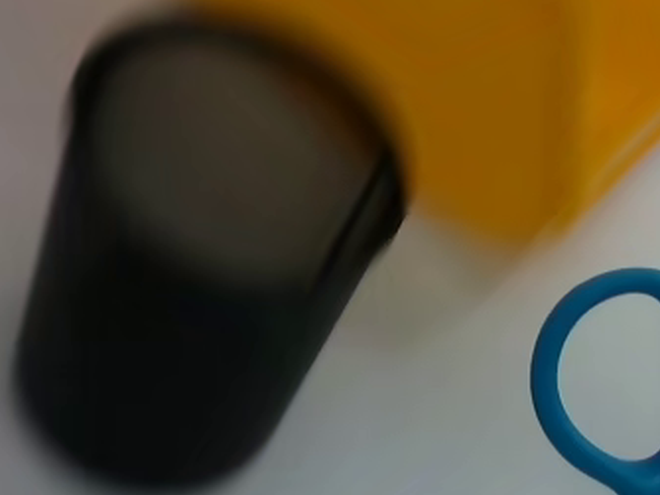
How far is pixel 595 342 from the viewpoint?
41.1 cm

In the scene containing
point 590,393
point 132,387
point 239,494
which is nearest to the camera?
point 132,387

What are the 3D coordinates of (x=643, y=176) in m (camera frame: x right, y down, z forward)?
(0.122, -0.028, 0.465)

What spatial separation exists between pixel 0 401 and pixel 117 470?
0.127 feet

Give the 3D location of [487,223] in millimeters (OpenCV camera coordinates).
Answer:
(55, -8, 415)

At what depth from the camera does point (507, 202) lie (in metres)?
0.406

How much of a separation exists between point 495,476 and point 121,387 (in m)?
0.132

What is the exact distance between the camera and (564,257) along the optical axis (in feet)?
1.405

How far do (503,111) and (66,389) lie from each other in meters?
0.168

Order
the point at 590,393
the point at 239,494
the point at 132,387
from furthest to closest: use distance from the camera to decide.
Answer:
the point at 590,393 → the point at 239,494 → the point at 132,387

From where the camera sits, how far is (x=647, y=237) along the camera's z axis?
447mm

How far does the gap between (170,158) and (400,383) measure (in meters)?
0.138

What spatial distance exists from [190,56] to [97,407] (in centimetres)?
8.9

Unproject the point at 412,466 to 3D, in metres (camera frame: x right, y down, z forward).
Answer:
(0.025, 0.067, 0.361)

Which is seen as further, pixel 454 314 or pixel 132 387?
pixel 454 314

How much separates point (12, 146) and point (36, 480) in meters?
0.109

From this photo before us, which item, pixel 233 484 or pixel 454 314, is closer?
pixel 233 484

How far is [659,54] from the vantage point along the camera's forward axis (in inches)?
19.16

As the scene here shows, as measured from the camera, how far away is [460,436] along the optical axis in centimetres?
37.2

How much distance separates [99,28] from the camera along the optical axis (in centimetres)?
41.5

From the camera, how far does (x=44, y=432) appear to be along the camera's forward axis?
0.324 m

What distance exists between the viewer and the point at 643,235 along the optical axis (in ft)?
1.467

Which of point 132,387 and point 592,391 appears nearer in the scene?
point 132,387
